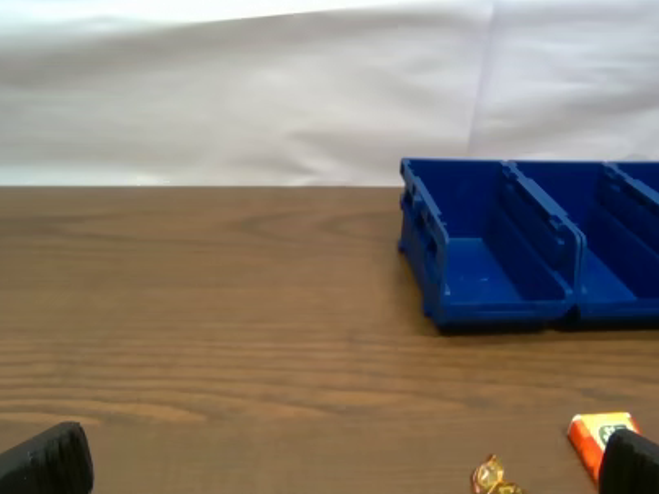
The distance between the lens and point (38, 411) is 0.32 meters.
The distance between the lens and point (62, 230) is 0.52 meters.
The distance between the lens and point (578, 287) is 0.37 meters.
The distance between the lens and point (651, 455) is 0.08 meters.
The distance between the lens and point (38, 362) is 0.36 meters.
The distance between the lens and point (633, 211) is 0.45 meters.
